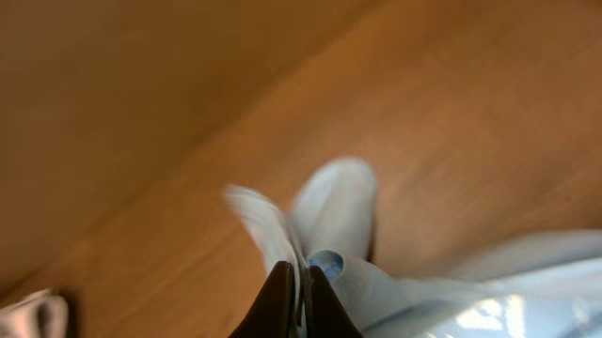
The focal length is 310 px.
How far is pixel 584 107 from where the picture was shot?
38.1 cm

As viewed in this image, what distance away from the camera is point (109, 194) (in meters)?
0.47

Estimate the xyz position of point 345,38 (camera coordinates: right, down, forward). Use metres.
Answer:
(0.071, -0.214, 0.497)

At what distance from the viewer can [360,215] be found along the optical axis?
1.340 ft

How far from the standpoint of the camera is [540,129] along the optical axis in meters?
0.39

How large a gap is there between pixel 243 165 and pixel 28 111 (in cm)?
25.7

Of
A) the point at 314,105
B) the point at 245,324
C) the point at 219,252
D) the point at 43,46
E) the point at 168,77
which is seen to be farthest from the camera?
the point at 314,105

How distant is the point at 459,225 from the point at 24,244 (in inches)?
23.83

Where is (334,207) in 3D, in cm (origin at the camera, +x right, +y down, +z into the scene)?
(4.4, 5.2, 42.0)

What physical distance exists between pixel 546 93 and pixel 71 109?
57.2cm

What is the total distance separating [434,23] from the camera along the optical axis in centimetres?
46.6

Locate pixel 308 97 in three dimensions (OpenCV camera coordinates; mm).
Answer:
(11, -115, 483)

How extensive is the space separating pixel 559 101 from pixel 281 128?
375 mm

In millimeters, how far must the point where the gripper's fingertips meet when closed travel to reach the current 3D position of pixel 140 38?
319

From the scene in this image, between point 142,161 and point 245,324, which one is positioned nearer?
point 245,324

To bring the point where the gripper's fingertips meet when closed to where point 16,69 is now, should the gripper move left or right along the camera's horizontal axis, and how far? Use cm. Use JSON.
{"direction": "left", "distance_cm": 24.8}

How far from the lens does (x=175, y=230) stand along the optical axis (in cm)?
47.4

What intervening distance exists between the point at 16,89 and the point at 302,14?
1.099 feet

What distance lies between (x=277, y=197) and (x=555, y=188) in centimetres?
35.1

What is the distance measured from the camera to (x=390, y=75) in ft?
1.51

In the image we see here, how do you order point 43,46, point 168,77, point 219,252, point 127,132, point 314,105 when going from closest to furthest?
point 43,46, point 168,77, point 127,132, point 219,252, point 314,105

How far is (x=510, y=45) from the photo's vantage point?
42.6cm

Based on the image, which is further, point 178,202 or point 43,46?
point 178,202

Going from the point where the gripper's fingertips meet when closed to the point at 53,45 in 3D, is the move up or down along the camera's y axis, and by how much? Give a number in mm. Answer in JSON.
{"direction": "up", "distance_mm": 144}

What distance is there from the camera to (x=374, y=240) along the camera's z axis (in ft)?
1.31

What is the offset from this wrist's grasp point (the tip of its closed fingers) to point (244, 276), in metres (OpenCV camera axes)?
(-0.080, 0.115, 0.332)

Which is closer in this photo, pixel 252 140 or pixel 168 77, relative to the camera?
pixel 168 77
